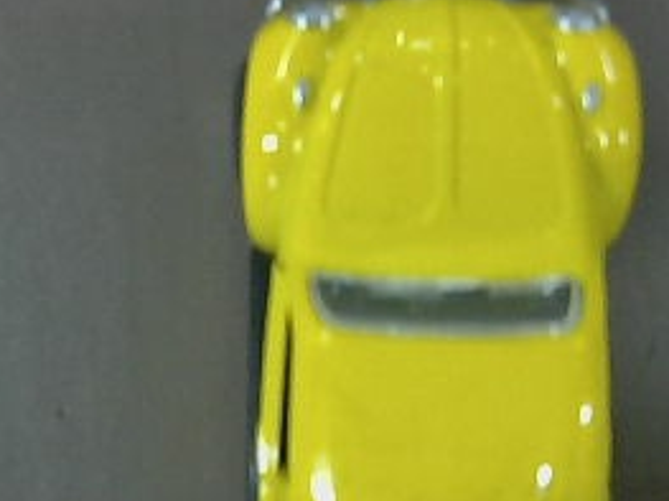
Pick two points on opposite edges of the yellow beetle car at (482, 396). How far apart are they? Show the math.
Actual size ≈ 4.1 cm
Opposite edges: (258, 396), (609, 396)
Size in the image = 609 − 258 = 351 px
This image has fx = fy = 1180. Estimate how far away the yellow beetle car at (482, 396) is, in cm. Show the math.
Depth = focal length × actual size / size in the image = 1180 × 4.1 / 351 = 13.8 cm
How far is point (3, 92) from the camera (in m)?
0.168
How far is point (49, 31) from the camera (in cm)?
16.7
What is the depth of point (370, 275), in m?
0.136
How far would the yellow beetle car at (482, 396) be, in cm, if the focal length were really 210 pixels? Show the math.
Depth = focal length × actual size / size in the image = 210 × 4.1 / 351 = 2.5 cm
